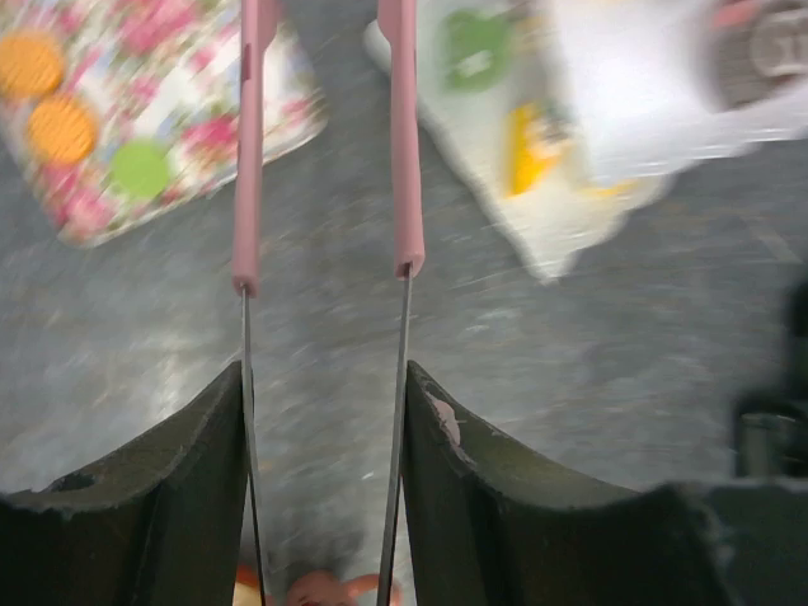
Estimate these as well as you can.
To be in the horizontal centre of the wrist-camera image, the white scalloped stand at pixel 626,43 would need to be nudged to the left.
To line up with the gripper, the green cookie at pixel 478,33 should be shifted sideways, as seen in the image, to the left.
